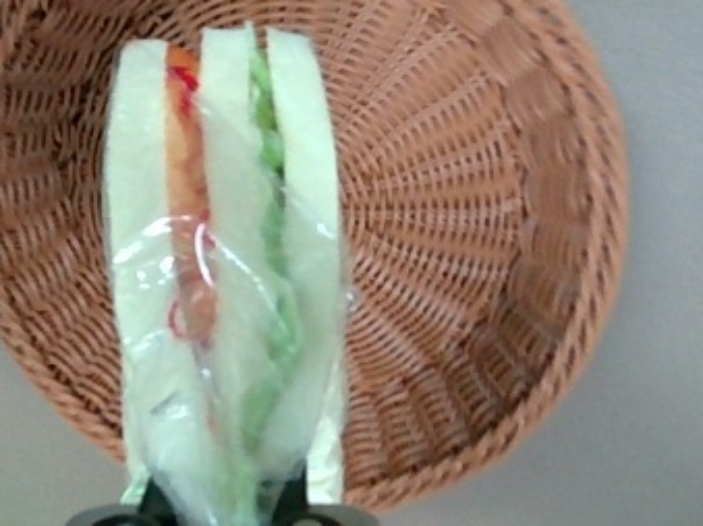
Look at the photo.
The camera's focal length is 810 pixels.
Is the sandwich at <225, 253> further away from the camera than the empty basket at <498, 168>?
No

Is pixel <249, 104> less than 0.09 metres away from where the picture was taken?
No

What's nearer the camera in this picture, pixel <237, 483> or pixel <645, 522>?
pixel <237, 483>

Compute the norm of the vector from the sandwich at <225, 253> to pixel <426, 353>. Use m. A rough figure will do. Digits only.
0.26

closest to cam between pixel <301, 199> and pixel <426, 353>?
pixel <301, 199>

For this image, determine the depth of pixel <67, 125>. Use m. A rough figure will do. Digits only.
0.38

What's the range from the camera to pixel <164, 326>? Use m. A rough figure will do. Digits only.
0.14

